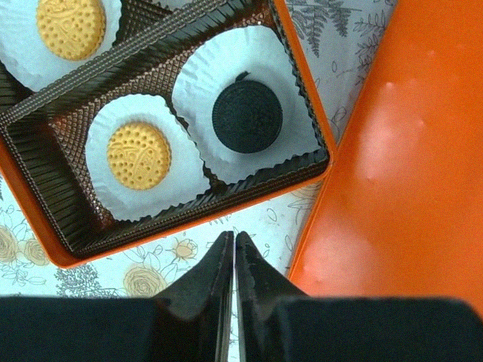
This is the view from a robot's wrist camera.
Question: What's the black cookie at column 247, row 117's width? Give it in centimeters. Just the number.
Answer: 5

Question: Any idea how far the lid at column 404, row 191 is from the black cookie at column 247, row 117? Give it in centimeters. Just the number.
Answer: 11

